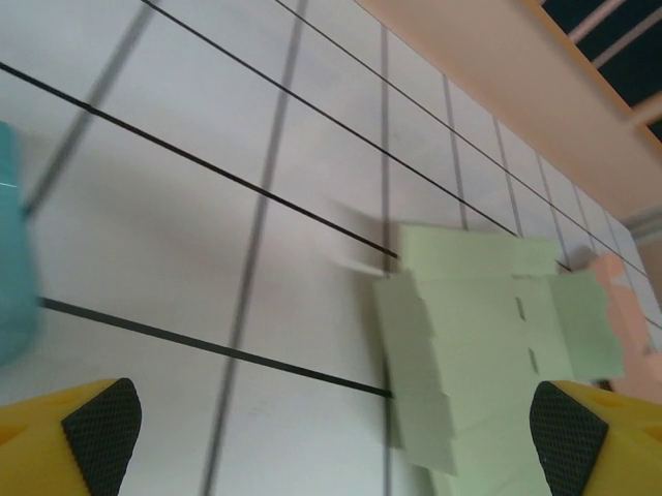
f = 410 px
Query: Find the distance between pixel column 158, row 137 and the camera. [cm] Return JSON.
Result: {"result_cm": 22.0}
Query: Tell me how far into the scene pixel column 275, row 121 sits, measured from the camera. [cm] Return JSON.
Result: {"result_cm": 28.2}
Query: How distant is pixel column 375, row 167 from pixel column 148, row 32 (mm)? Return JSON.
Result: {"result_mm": 183}
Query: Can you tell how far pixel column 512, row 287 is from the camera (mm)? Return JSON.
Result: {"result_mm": 380}
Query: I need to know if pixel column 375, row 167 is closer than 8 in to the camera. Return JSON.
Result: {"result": false}
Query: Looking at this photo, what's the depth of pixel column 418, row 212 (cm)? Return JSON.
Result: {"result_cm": 34.2}
